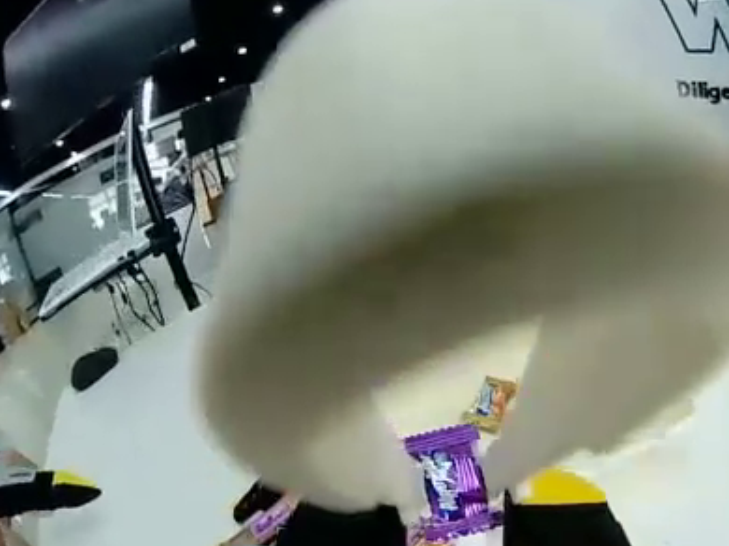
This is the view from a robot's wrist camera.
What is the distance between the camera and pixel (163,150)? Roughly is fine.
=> 4738 mm
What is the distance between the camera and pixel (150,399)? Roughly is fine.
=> 390 mm
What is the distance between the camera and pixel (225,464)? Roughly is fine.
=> 267 mm
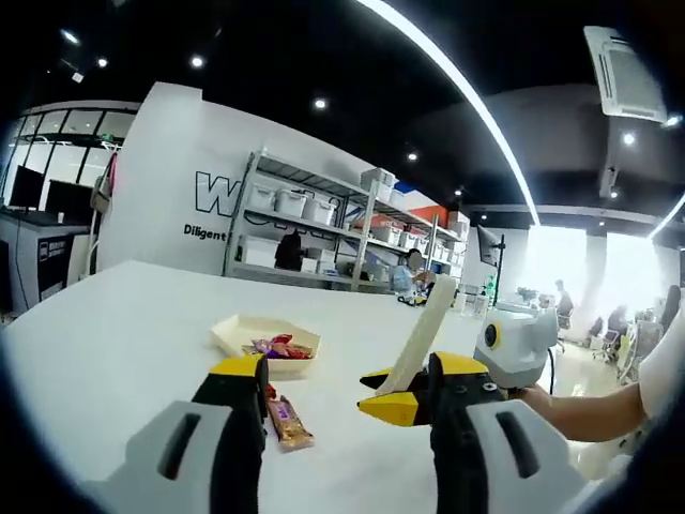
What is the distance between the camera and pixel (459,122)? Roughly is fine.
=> 2306 mm
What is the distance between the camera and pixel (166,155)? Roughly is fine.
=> 1726 mm
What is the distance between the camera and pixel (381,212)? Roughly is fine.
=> 3409 mm
